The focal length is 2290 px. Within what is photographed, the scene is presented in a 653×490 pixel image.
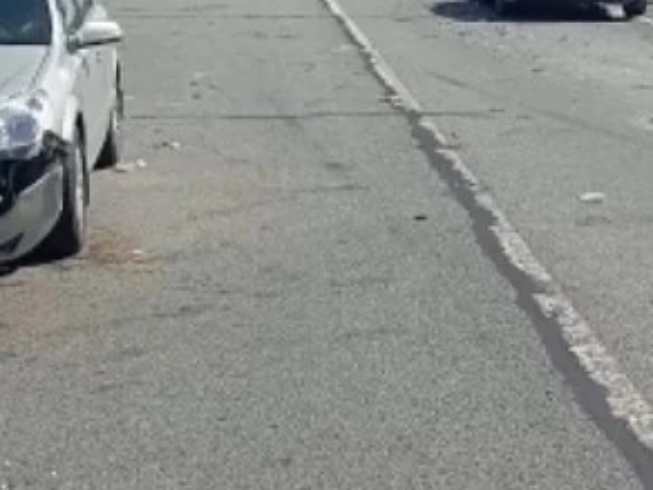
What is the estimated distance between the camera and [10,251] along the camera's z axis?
33.6 feet

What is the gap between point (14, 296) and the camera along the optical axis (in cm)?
1004

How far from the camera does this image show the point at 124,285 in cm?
1029

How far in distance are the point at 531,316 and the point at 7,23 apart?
3651 millimetres

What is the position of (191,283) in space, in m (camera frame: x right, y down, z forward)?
(-0.61, 0.17, 10.36)

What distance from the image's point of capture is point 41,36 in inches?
461

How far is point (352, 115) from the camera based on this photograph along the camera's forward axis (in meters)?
17.7

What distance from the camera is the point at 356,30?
28114 millimetres

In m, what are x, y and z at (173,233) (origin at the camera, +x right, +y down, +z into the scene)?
(-0.78, -0.06, 11.75)

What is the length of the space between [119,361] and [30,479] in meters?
1.76

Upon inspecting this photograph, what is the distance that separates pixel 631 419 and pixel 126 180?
650 cm

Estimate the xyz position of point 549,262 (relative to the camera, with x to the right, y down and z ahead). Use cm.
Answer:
(103, 8, 1090)

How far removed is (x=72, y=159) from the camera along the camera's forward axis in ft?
35.5

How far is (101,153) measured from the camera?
13907 millimetres

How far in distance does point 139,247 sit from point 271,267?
89cm

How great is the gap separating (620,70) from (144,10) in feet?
38.3

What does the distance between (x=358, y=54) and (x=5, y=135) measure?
14.3 metres

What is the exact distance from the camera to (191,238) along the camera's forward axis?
1161 centimetres
